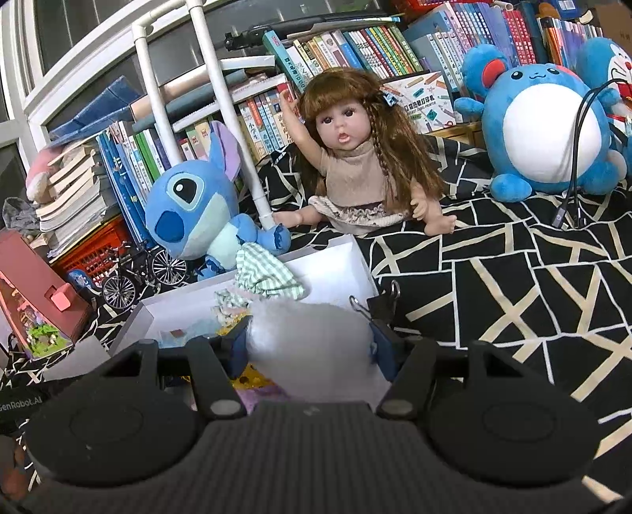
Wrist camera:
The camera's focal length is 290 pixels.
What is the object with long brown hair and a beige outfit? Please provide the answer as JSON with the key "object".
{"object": "doll"}
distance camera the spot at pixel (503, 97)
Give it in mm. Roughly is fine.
Around 289 mm
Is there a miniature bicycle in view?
Yes, there is.
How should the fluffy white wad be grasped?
Gently, to avoid pulling it apart.
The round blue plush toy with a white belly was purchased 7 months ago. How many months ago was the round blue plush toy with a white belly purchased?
7 months ago.
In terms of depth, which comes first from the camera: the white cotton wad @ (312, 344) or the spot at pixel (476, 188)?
The white cotton wad @ (312, 344)
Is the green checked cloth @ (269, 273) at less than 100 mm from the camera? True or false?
False
